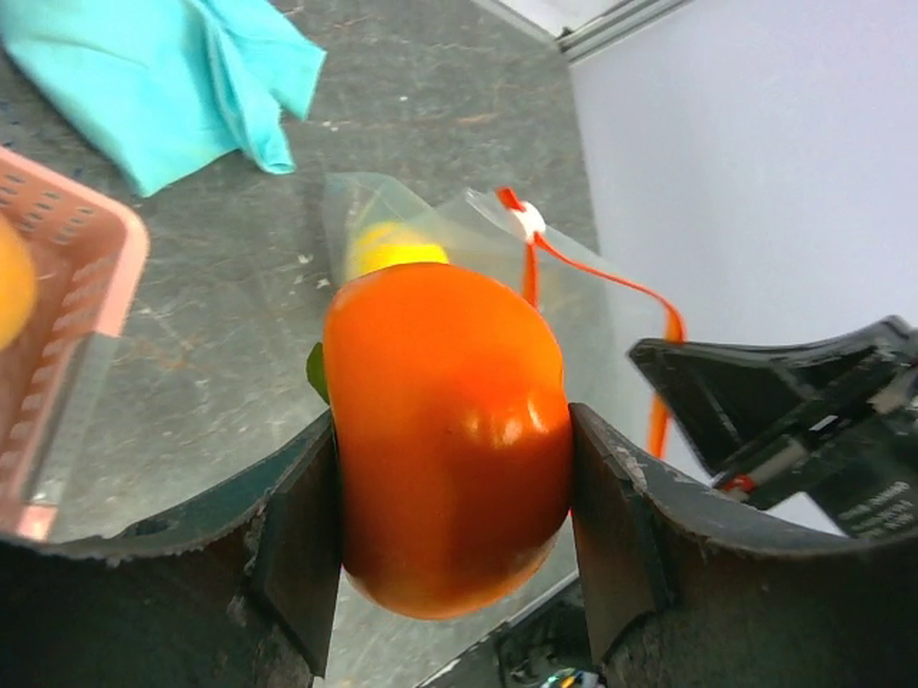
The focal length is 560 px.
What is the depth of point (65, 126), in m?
0.333
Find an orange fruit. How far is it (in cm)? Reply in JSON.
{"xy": [445, 369], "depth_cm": 11.9}
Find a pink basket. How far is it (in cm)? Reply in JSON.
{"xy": [88, 242], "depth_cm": 29.6}
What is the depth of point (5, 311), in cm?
24.7
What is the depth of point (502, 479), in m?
0.115
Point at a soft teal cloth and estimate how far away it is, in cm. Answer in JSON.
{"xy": [169, 85], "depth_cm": 34.5}
